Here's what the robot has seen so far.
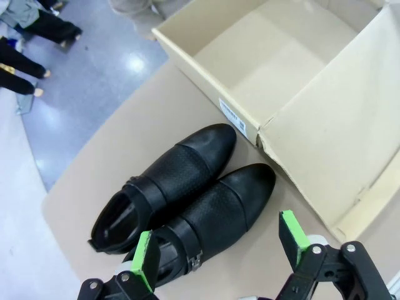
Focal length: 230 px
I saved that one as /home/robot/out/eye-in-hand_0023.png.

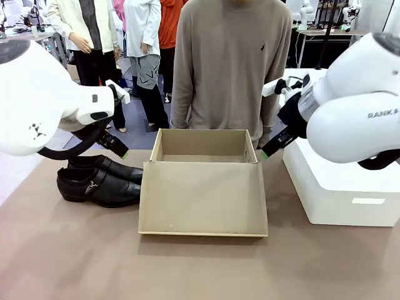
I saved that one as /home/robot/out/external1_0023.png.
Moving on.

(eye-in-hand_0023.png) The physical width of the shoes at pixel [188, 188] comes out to 0.07m.
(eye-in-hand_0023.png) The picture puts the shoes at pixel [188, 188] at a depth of 0.31m.
